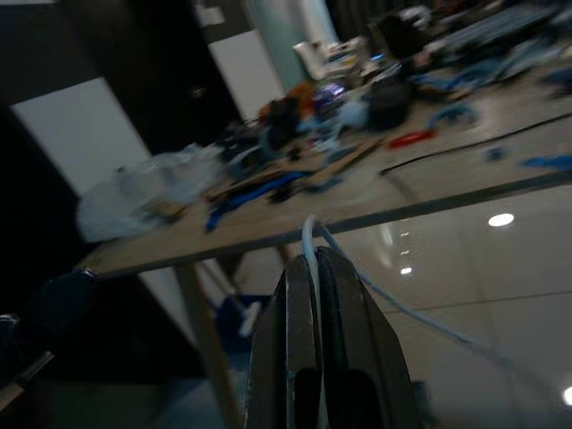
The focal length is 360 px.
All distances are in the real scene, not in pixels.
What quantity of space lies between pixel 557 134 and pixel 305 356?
0.483 m

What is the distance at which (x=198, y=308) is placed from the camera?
0.789 meters

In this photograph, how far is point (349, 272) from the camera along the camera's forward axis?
9.2 cm

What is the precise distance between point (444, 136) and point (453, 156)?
70 mm

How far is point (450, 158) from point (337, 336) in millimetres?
465

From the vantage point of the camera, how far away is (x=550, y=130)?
0.436 m

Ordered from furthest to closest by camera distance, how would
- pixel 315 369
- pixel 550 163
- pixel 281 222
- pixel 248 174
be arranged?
pixel 248 174 > pixel 281 222 > pixel 550 163 > pixel 315 369

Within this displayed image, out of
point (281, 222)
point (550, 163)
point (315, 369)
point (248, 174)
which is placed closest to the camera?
point (315, 369)

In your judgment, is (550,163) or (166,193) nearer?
(550,163)

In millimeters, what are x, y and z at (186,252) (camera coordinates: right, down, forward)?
(-160, 68, 582)

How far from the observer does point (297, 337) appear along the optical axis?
0.242ft

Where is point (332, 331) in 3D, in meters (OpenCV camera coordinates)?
(0.010, 0.026, 0.077)

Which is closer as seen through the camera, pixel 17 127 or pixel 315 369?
pixel 315 369

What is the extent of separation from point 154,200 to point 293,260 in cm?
72.5

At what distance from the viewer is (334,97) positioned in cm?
81.7

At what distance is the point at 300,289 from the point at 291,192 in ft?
1.669

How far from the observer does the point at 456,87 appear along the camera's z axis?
644 mm

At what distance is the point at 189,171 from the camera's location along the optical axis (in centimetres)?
81.5

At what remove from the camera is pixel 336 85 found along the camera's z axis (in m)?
0.851

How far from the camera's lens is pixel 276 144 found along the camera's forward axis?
831 mm

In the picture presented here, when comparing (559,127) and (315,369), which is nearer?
(315,369)

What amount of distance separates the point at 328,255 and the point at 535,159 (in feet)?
1.321

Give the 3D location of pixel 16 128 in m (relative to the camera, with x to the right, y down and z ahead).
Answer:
(-0.743, -0.225, 0.998)
